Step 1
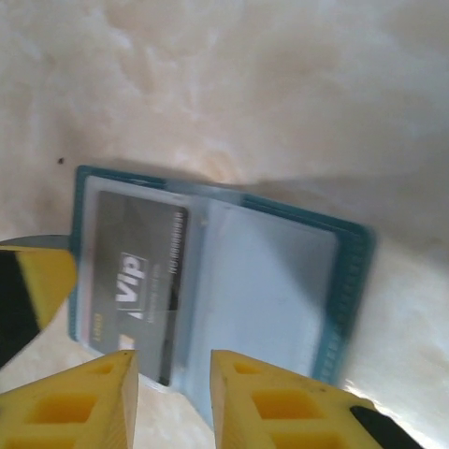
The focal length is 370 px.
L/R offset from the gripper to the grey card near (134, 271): 19 mm left.
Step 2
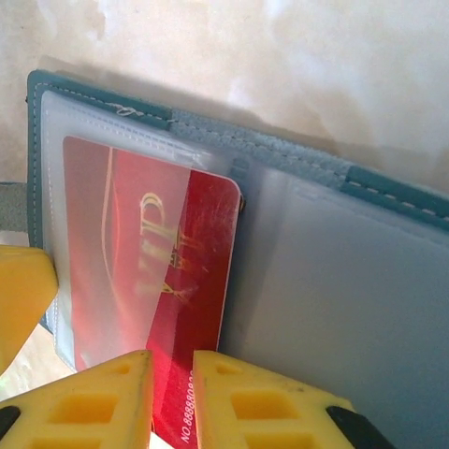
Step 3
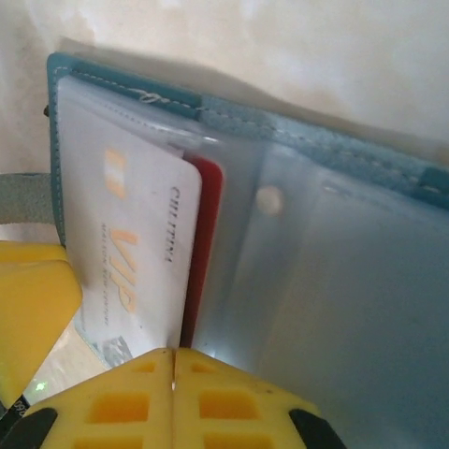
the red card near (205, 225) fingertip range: 39 mm.
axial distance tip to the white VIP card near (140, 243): 11 mm.
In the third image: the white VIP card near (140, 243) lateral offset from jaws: 8 mm left.
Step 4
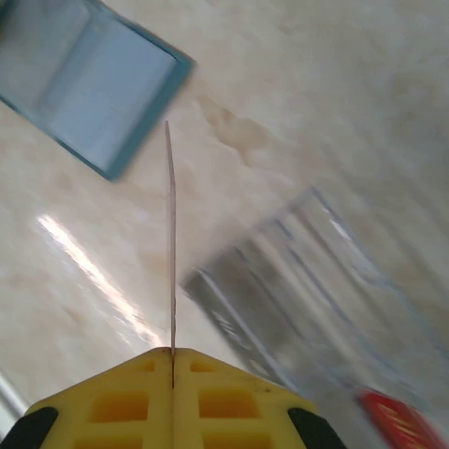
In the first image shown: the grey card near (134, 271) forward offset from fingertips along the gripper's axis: 83 mm.
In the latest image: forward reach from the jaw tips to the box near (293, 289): 149 mm.
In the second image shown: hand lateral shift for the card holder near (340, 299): 30 mm right.
